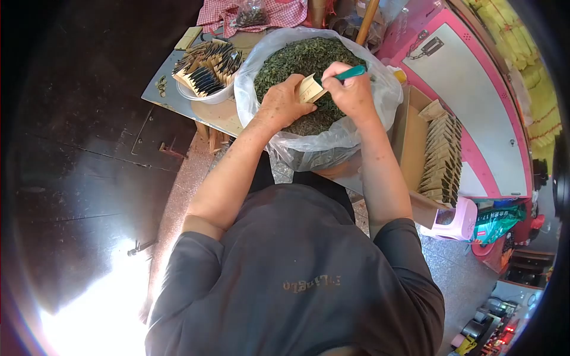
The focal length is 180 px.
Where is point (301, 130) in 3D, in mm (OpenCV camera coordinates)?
(22, -91, 353)

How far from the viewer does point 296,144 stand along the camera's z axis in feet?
1.066

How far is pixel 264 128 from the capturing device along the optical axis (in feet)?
0.903

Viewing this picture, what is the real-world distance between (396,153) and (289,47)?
0.379 metres

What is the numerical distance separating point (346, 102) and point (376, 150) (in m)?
0.090

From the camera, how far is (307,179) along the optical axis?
21.92 inches

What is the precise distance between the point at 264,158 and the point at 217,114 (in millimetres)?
196

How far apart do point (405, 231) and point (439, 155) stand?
14.91 inches

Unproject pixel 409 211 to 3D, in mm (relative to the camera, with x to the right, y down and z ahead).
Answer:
(212, 63, 268)

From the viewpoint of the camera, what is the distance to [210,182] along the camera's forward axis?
25.4cm

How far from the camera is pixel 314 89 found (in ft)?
0.989

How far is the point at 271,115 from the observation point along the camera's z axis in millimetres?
277

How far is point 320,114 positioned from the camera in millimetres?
396

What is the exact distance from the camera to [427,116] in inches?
18.72

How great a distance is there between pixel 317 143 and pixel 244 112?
0.509ft

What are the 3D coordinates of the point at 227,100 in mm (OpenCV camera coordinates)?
(-161, -194, 419)

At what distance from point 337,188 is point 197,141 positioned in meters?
0.801

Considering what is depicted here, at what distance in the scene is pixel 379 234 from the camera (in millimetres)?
277
